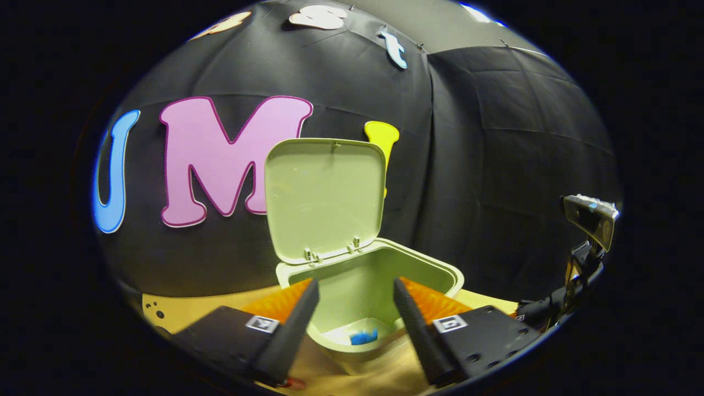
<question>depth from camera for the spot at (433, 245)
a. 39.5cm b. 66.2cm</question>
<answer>b</answer>
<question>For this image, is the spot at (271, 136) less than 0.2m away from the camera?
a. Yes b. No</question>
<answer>b</answer>
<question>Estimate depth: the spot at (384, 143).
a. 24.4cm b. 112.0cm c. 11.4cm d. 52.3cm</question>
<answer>d</answer>
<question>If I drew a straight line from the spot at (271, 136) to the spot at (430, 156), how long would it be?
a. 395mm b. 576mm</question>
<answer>b</answer>
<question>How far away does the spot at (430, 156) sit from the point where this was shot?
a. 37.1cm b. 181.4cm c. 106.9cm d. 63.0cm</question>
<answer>d</answer>
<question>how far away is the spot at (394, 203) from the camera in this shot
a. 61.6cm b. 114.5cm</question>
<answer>a</answer>
